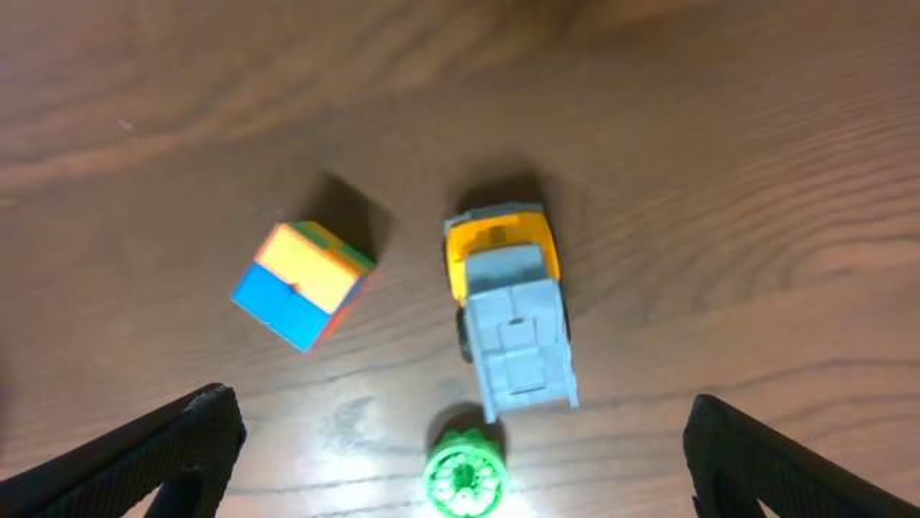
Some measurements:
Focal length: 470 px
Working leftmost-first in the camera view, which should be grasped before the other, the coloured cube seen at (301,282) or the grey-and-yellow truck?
the coloured cube

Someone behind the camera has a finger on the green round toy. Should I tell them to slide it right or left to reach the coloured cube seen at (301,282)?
left

